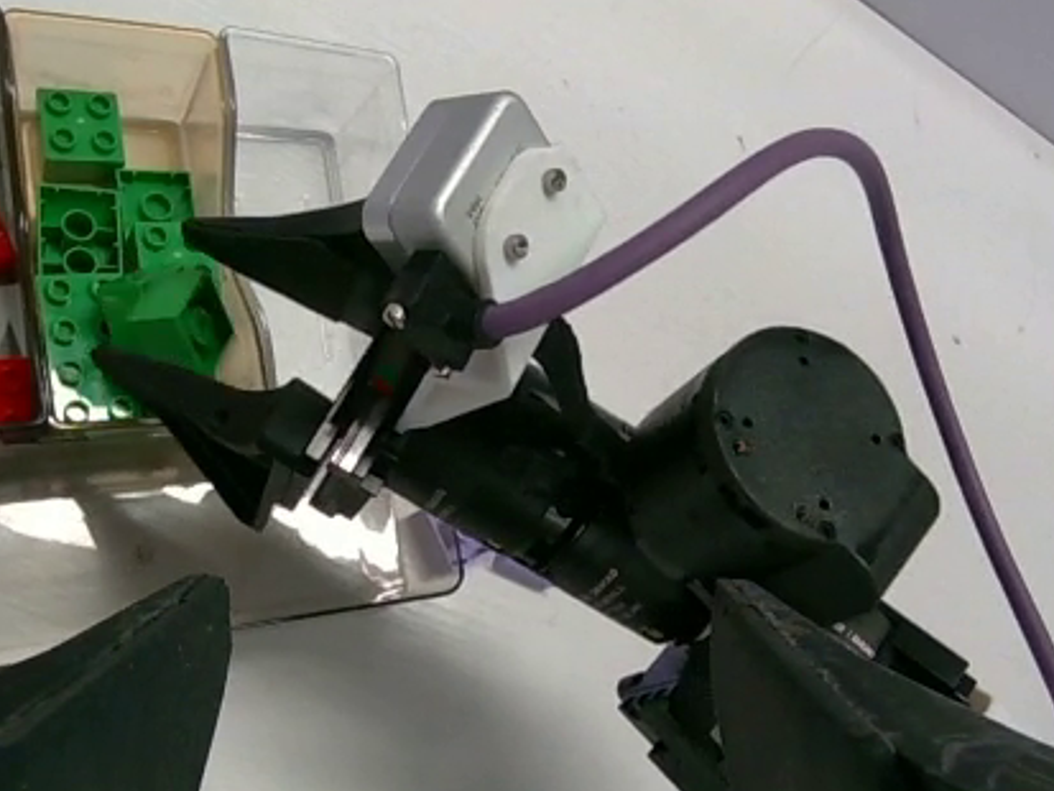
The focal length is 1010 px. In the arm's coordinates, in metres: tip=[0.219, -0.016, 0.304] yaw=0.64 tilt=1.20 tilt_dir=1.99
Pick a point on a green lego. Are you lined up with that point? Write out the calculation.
Green lego: pixel (167, 312)
Going straight down, the gripper lands at: (132, 695)
Offset right in the image ≈ -0.014 m (measured parallel to the ground, though from here the point appears right of the landing spot)
Offset up in the image ≈ 0.130 m
Image right, in the arm's axes = (cos(yaw), sin(yaw)) = (cos(0.64), sin(0.64)) = (0.802, 0.597)
Image up, in the arm's axes = (-sin(yaw), cos(yaw)) = (-0.597, 0.802)
Move = offset right × image right + offset up × image up = -0.014 × (0.802, 0.597) + 0.130 × (-0.597, 0.802) = (-0.089, 0.096) m
Goal = tip + move = (0.219, -0.016) + (-0.089, 0.096) = (0.130, 0.080) m
Distance to move = √((-0.089)² + 0.096²) = 0.131 m
Lined up (within 0.02 m)? 0.131 ≥ 0.02, so no
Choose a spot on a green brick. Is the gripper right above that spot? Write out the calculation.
Green brick: pixel (80, 133)
Going straight down, the gripper lands at: (132, 695)
Offset right in the image ≈ -0.047 m
Offset up in the image ≈ 0.225 m
Image right, in the arm's axes = (cos(yaw), sin(yaw)) = (cos(0.64), sin(0.64)) = (0.802, 0.597)
Image up, in the arm's axes = (-sin(yaw), cos(yaw)) = (-0.597, 0.802)
Move = offset right × image right + offset up × image up = -0.047 × (0.802, 0.597) + 0.225 × (-0.597, 0.802) = (-0.172, 0.152) m
Goal = tip + move = (0.219, -0.016) + (-0.172, 0.152) = (0.047, 0.136) m
Distance to move = √((-0.172)² + 0.152²) = 0.230 m
Lined up (within 0.02 m)? 0.230 ≥ 0.02, so no
